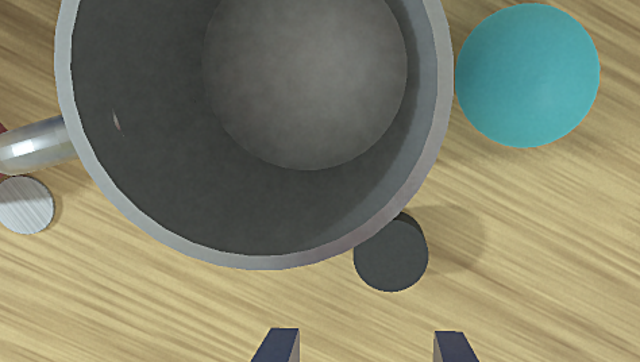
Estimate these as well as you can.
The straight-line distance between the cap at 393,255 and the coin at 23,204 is 13 centimeters.
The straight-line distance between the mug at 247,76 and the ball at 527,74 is 9 centimeters.
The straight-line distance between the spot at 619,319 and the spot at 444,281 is 7 centimeters.
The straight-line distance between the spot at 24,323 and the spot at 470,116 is 18 centimeters.
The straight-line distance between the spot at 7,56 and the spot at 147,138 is 10 centimeters.
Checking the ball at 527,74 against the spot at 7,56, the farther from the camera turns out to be the spot at 7,56.
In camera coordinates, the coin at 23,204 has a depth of 24 centimeters.
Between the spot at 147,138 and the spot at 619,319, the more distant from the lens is the spot at 619,319.
